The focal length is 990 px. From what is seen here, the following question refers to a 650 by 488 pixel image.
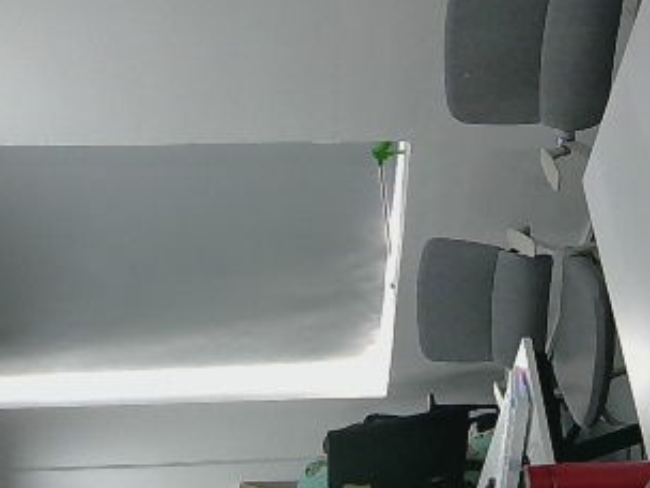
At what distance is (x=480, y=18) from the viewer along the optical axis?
2.460m

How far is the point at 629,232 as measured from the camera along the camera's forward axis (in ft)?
5.016

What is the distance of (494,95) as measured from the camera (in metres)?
2.560

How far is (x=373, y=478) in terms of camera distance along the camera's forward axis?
7.286 feet

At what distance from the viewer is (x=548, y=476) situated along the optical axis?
1.295 m

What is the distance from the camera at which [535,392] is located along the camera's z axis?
2.213 meters

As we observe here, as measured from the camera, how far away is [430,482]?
2.251 meters

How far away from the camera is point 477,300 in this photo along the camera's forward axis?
10.535 feet

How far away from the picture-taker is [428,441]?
221.2 cm
